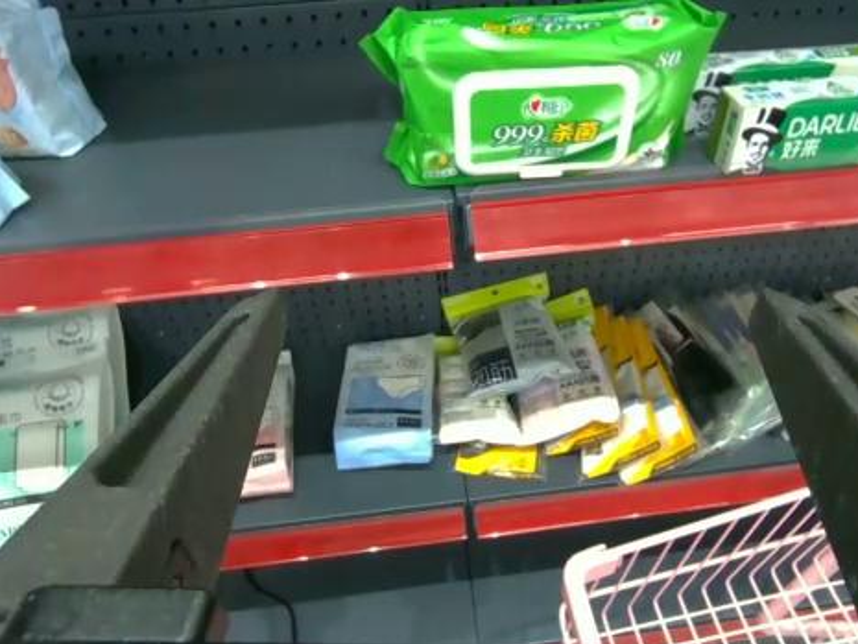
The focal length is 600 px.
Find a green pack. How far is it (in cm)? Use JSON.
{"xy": [547, 89], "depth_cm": 35.9}
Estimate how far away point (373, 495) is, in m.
0.717
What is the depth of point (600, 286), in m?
0.855
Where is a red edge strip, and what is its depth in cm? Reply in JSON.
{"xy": [353, 250], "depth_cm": 40.6}
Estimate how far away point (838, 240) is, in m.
0.842
